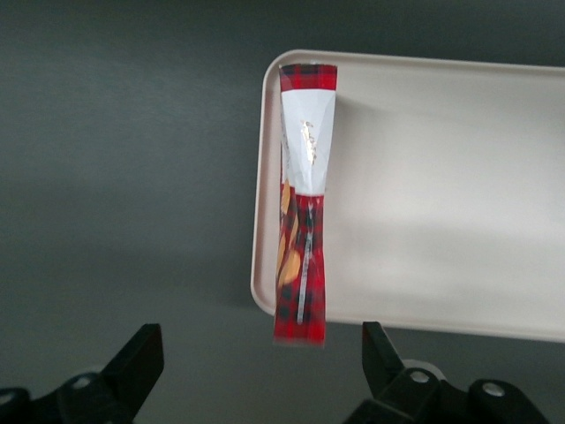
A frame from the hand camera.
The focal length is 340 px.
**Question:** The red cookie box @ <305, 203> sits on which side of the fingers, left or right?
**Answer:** right

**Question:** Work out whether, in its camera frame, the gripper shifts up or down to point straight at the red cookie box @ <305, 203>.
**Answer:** up

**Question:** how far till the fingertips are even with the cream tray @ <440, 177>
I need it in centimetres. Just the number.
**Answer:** 18.3

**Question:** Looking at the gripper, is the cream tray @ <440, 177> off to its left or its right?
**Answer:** right

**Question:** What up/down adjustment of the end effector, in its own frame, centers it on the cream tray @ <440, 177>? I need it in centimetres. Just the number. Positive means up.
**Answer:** 6.2

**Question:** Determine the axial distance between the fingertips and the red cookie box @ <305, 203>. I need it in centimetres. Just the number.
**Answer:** 9.7

